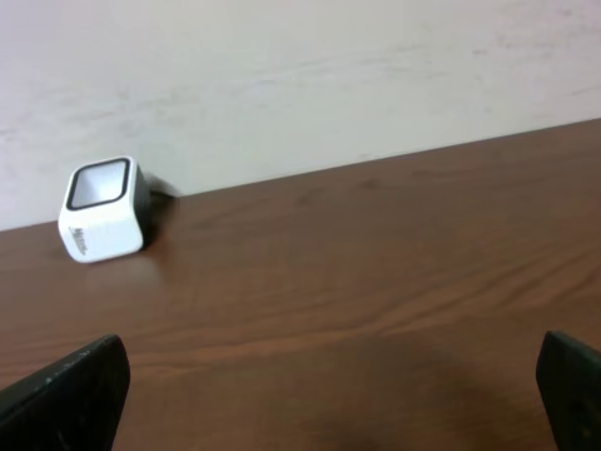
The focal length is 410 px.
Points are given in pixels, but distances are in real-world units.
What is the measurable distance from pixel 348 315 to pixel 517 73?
18.05 inches

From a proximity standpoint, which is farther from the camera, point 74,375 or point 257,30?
point 257,30

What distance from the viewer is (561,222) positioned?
386 mm

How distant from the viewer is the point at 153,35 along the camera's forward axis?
0.525m

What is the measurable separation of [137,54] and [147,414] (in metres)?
0.438

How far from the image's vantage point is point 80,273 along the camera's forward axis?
495mm

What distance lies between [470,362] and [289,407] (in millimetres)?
128

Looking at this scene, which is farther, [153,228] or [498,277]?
[153,228]

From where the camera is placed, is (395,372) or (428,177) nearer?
(395,372)

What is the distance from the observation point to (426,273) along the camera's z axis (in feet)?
1.196

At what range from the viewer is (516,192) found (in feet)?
1.483

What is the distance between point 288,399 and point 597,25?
2.080 ft

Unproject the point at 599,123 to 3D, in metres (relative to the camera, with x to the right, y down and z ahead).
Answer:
(0.445, -0.152, 0.570)

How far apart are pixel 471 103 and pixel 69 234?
0.559 m

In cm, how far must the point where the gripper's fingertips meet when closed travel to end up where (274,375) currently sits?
22.4

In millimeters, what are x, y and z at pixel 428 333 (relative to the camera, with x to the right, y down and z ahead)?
(99, 83, 305)

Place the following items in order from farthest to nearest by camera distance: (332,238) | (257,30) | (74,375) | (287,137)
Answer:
(287,137) > (257,30) > (332,238) > (74,375)

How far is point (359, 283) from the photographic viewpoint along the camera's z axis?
0.372m

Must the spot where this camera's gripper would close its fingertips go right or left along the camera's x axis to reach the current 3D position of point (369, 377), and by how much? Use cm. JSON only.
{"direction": "right", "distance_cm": 4.3}

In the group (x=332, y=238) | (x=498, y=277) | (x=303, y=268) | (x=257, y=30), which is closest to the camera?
(x=498, y=277)

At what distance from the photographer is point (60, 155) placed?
0.598 m

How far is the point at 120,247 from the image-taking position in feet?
1.636

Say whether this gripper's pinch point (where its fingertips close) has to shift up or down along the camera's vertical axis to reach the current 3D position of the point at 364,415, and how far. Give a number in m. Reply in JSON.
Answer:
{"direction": "down", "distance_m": 0.088}

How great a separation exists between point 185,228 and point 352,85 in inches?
11.77

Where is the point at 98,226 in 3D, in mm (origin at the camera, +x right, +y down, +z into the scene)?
(-230, 1, 480)

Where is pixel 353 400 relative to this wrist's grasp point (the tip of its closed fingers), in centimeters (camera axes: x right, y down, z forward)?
(3.0, 8.3, 17.6)

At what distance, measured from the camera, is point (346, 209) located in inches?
19.60
